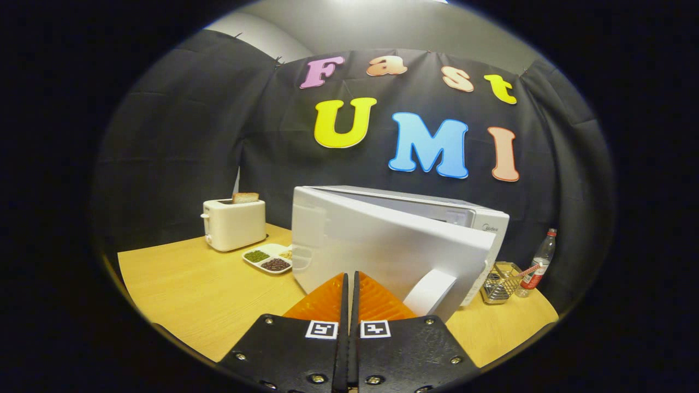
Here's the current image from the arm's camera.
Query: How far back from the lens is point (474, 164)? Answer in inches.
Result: 23.6 in.
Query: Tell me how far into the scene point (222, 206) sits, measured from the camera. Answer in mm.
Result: 423 mm.
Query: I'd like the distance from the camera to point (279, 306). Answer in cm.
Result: 26.0 cm.
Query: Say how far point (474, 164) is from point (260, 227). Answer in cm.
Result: 87.1 cm.
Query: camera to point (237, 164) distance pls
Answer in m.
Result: 0.871 m.
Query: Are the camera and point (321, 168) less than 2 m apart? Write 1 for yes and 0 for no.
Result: 1
